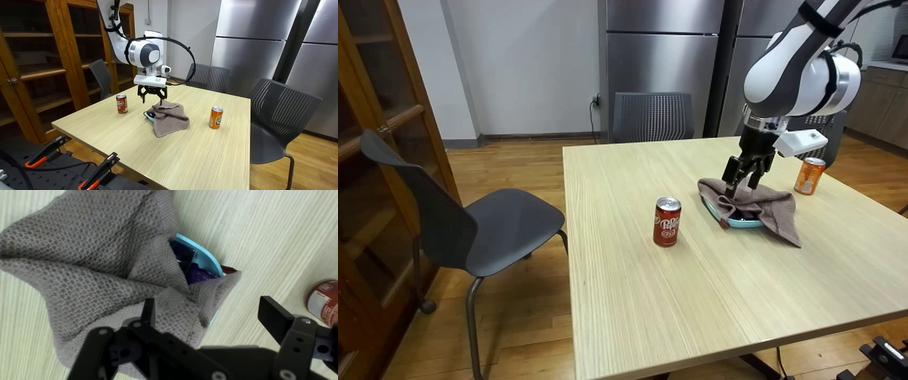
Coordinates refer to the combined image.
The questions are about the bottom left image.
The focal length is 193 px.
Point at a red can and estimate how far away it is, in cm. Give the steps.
Position in the image: (324, 302)
Endpoints: (321, 281), (321, 321)
Apparent size = 321 − 281 = 40 px
Real size ≈ 5.3 cm
Distance = focal length × real size / apparent size = 193 × 5.3 / 40 = 25.6 cm
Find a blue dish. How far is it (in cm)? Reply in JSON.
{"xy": [205, 256], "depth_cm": 21.7}
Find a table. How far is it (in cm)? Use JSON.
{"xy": [264, 229], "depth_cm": 23.2}
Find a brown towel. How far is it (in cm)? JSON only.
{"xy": [105, 243], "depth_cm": 19.4}
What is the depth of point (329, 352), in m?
0.107
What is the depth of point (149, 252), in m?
0.190
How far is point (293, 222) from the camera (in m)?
0.231
